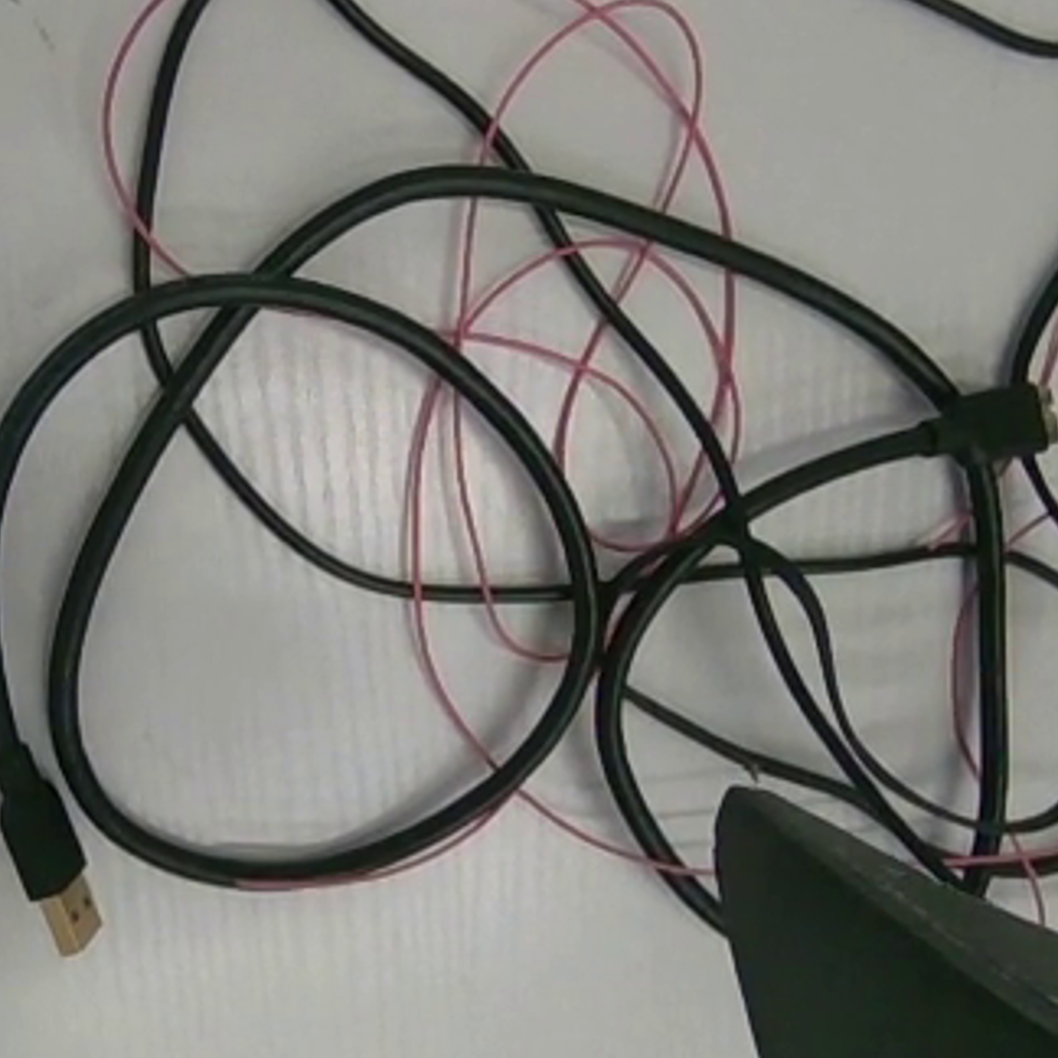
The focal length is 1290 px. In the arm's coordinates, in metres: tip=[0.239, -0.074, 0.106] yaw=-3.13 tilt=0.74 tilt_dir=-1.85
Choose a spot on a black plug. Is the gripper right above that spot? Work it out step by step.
Black plug: pixel (47, 873)
Going straight down, the gripper lands at: (213, 666)
Error right in the picture ≈ -0.032 m
Error up in the picture ≈ -0.035 m
Picture right, in the arm's axes = (cos(yaw), sin(yaw)) = (cos(-3.13), sin(-3.13)) = (-1.000, -0.012)
Picture up, in the arm's axes = (-sin(yaw), cos(yaw)) = (0.012, -1.000)
Move = error right · picture right + error up · picture up = -0.032 · (-1.000, -0.012) + (-0.035) · (0.012, -1.000) = (0.032, 0.035) m
Goal = tip + move = (0.239, -0.074) + (0.032, 0.035) = (0.271, -0.039) m
Distance to move = √(0.032² + 0.035²) = 0.047 m
Lined up (within 0.02 m)? 0.047 ≥ 0.02, so no
